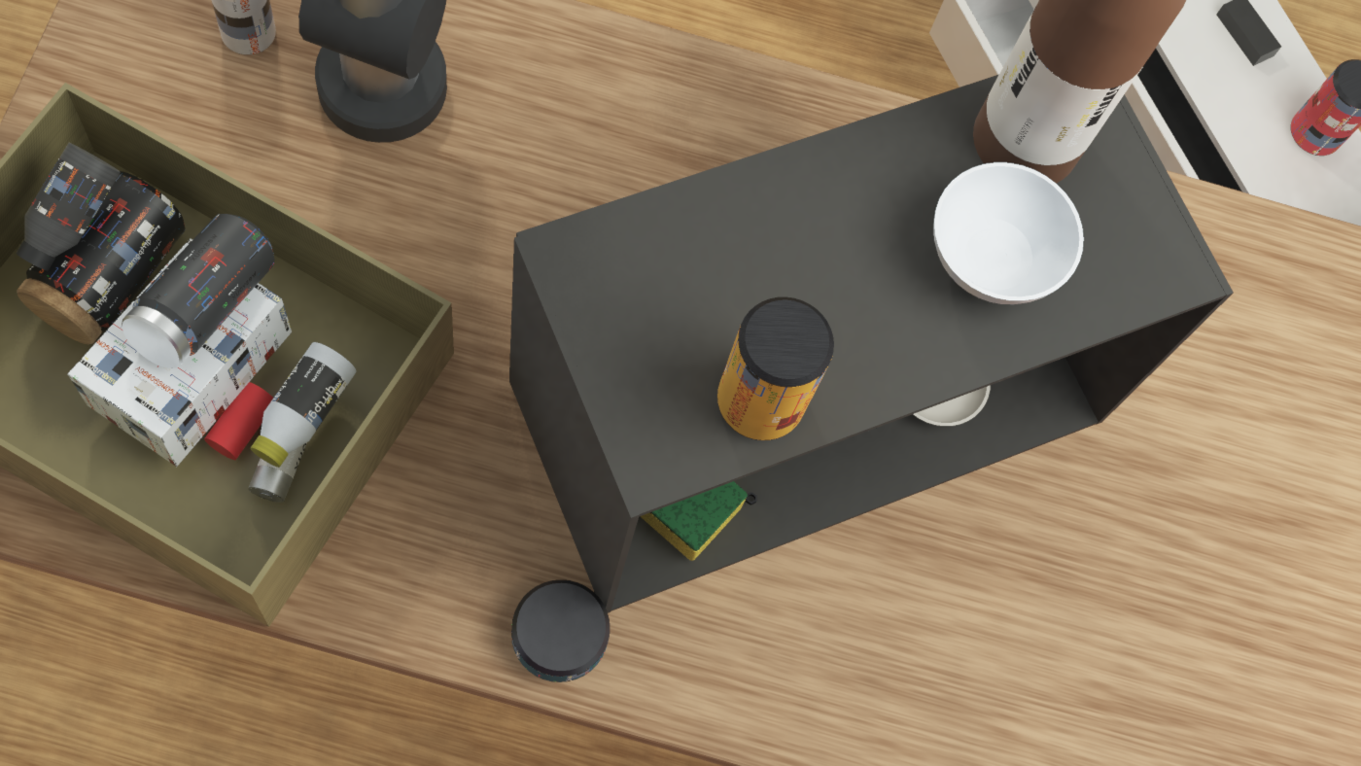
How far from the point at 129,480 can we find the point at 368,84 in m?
0.42

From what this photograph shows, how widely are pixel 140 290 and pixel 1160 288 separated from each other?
2.971ft

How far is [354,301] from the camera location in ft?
5.28

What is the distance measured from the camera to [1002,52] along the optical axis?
2.39m

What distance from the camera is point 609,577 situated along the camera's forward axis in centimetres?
143.3

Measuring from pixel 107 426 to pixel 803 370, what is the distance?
2.318ft

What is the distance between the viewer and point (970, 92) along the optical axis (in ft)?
4.59

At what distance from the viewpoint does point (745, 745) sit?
1.51 meters

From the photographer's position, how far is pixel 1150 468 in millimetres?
1638

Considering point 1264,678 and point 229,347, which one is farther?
point 1264,678

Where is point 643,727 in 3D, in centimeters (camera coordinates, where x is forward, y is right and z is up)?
(150.2, -3.3, -30.0)

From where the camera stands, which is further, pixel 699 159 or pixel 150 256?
pixel 699 159

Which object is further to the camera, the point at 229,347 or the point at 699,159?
the point at 699,159

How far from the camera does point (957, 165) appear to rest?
1.37 m

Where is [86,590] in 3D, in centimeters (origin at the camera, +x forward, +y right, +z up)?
(238.7, -82.2, -28.7)

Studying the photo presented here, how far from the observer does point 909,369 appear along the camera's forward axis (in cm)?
130.7

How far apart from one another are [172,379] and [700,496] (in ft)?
1.52
